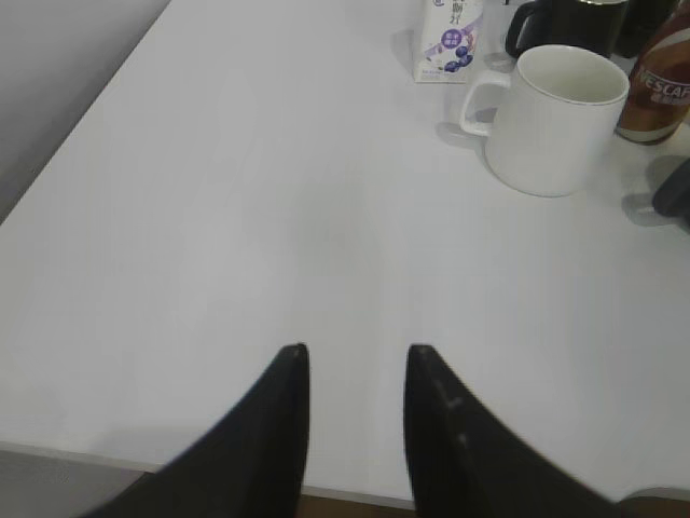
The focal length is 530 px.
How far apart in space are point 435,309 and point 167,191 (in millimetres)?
220

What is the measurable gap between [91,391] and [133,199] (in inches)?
6.09

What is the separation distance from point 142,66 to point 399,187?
11.40 inches

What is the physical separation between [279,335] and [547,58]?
301 millimetres

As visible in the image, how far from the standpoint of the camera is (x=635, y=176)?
45.0 cm

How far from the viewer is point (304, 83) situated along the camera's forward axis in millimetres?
519

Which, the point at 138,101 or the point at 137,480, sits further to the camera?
the point at 138,101

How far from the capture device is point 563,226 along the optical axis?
1.329ft

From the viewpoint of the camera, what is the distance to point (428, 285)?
0.360 metres

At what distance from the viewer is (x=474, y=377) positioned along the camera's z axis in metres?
0.316

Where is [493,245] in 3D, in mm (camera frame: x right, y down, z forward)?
(108, 4, 388)

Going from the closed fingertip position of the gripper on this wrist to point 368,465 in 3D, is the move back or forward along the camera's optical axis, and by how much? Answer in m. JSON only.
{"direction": "forward", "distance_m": 0.158}

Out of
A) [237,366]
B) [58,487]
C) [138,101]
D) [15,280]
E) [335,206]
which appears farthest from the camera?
[138,101]

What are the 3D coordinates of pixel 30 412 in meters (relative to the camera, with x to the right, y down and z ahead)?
(-0.169, 0.093, 0.288)

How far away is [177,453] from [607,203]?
35.9 cm

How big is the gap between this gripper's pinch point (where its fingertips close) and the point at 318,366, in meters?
0.200

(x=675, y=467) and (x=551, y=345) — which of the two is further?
(x=551, y=345)

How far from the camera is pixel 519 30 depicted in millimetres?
506

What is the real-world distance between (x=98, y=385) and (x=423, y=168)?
0.936ft

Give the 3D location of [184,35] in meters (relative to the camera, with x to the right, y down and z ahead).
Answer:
(-0.170, -0.218, 0.568)

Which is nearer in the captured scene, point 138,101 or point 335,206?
point 335,206

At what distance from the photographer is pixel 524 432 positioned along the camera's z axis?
295mm

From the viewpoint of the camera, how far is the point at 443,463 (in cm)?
8.1

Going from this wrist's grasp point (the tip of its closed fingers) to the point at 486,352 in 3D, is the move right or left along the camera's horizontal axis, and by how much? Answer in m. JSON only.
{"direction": "right", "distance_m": 0.085}

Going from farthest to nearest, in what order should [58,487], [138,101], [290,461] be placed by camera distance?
[138,101] > [58,487] > [290,461]

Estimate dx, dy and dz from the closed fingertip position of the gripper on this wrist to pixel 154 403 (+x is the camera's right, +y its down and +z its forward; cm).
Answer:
(-10.7, 5.8, 17.4)

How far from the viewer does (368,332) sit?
33.2 cm
